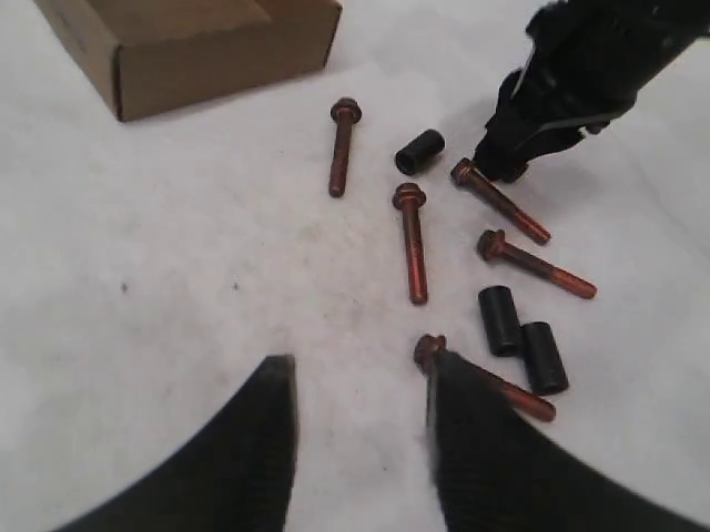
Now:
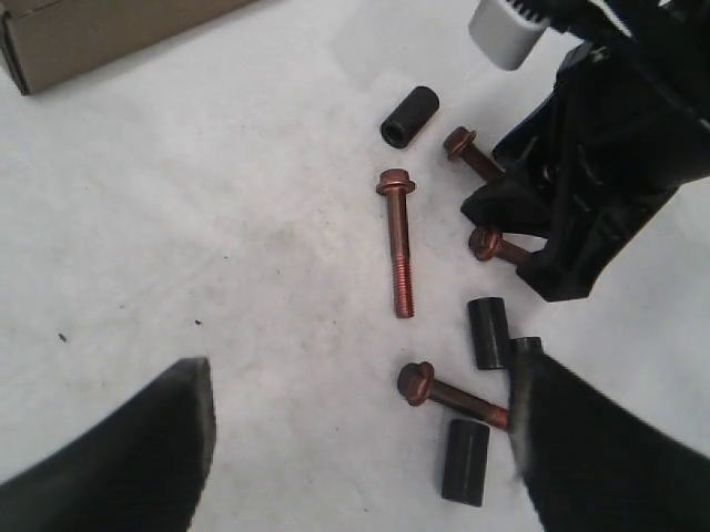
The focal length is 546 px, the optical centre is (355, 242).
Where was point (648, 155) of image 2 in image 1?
moved
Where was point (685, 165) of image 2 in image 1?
moved
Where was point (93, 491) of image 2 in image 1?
on the gripper
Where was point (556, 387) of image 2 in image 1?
on the gripper
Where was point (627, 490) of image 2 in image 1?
on the gripper
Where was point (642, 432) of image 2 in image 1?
on the gripper
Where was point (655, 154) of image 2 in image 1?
moved
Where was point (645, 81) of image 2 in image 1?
moved
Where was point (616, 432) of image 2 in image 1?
on the gripper
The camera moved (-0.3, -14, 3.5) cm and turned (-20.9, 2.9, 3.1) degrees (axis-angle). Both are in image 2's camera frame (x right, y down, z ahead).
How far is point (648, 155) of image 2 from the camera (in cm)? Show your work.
Same point in image 1: it moved, so can't triangulate
Estimated depth ≈ 20.4 cm
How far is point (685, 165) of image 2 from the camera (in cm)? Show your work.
Same point in image 1: it moved, so can't triangulate
Estimated depth ≈ 19.8 cm
